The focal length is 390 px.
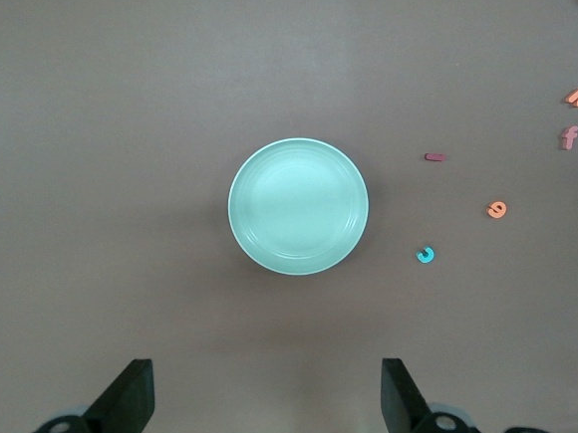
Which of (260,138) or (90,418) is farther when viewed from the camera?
(260,138)

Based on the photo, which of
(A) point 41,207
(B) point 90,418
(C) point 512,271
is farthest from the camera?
(C) point 512,271

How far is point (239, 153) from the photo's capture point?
55.0cm

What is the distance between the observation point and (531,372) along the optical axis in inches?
25.59

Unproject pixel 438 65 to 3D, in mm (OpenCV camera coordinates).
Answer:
(207, -209, 530)

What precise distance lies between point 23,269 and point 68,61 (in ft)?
1.02

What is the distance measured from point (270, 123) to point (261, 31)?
4.74 inches

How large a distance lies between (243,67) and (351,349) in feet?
1.52

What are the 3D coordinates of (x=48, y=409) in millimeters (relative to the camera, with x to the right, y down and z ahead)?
(-401, 322, 638)

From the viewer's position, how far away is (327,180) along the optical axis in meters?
0.56

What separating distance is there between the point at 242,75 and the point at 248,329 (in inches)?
15.11

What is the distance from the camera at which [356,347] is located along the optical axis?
628 millimetres

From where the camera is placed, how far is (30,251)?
57.4cm

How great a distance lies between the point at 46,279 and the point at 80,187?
0.16 m

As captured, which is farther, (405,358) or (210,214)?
(405,358)

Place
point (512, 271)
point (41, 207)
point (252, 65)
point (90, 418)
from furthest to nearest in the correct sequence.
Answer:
1. point (512, 271)
2. point (41, 207)
3. point (252, 65)
4. point (90, 418)

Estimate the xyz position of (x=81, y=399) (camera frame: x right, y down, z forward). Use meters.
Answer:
(-0.345, 0.304, 0.635)

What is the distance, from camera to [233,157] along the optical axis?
21.70 inches

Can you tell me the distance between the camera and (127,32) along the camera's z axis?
50.8cm

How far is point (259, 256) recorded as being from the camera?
56.7 cm

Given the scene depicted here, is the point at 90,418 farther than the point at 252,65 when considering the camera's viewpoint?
No

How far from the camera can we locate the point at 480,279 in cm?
60.7

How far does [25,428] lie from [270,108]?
664 millimetres
